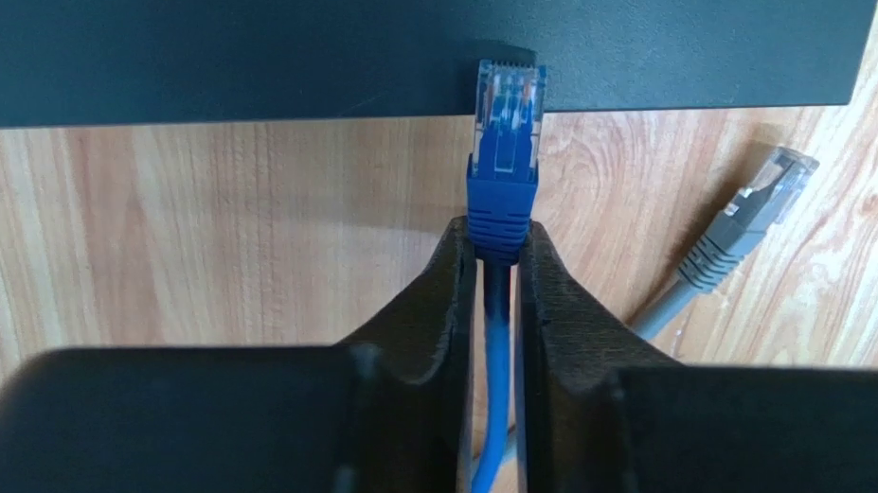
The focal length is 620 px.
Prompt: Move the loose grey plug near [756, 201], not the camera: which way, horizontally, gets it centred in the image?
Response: left

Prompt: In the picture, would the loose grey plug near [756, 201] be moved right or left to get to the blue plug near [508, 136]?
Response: left

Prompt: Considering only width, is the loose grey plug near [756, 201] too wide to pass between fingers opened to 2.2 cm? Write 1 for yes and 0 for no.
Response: 0

